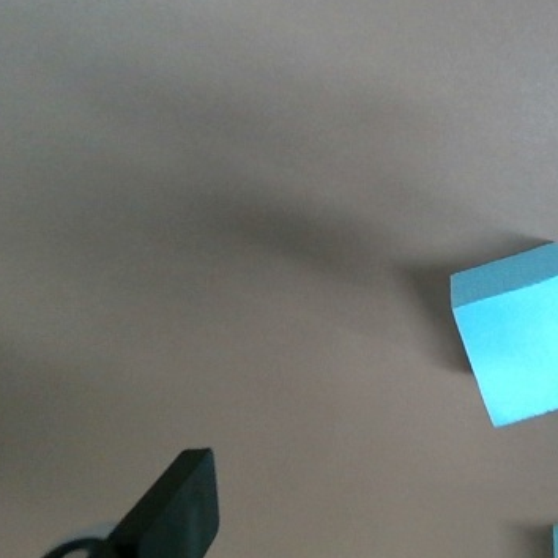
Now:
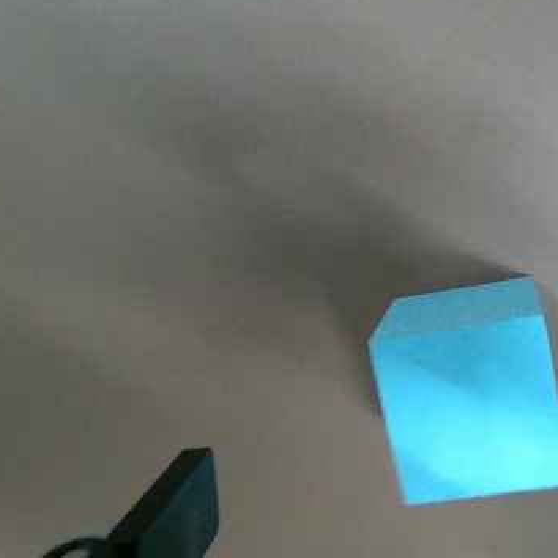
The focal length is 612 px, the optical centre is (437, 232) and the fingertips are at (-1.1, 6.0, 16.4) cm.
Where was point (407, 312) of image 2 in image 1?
[468, 283]
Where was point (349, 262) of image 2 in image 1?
[408, 249]
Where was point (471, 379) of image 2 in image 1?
[531, 327]
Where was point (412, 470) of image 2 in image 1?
[497, 401]
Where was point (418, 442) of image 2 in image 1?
[498, 380]
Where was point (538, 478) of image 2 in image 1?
out of view
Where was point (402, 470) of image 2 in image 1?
[489, 402]
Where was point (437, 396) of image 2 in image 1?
[507, 344]
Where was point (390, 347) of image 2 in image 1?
[466, 311]
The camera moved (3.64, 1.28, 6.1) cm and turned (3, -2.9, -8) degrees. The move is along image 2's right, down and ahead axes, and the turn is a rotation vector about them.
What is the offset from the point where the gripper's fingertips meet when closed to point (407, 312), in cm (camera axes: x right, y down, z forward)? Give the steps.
Same point in image 1: (468, 283)
Lens distortion: small
With the camera's turn undone = (468, 283) rotated by (-3, 2.9, 8) degrees = (490, 322)
Parallax in x = 490 - 407 = 83 px
Pixels from centre = 490 - 437 = 53 px
Depth = (focal length · move right - pixels from centre · move ahead) / parallax = (612 · 3.64 - 53 · 6.1) / 83 = (2227.68 - 323.3) / 83 = 1904.38 / 83 = 22.9 cm
Right of the camera = (x - centre x) · depth / focal length = (407 - 437) · 22.9 / 612 = -1.1 cm
Down from the camera = (y - centre y) · depth / focal length = (312 - 232) · 22.9 / 612 = 3.0 cm
Offset = (right, down, depth) - fingertips = (-1.1, 3.0, 22.9) - (-1.1, 6.0, 16.4) = (0.0, -3.0, 6.5) cm
Between the fingers? no
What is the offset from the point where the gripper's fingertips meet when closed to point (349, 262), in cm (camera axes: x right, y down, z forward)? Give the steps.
Same point in image 1: (408, 249)
Lens distortion: small
With the camera's turn undone = (408, 249) rotated by (-3, 2.9, 8) degrees = (435, 279)
Parallax in x = 435 - 349 = 86 px
Pixels from centre = 435 - 437 = -2 px
Depth = (focal length · move right - pixels from centre · move ahead) / parallax = (612 · 3.64 - (-2) · 6.1) / 86 = (2227.68 - (-12.2)) / 86 = 2239.88 / 86 = 26.0 cm
Right of the camera = (x - centre x) · depth / focal length = (349 - 437) · 26.0 / 612 = -3.7 cm
Down from the camera = (y - centre y) · depth / focal length = (262 - 232) · 26.0 / 612 = 1.3 cm
Offset = (right, down, depth) - fingertips = (-3.7, 1.3, 26.0) - (-1.1, 6.0, 16.4) = (-2.6, -4.7, 9.6) cm
Between the fingers? no
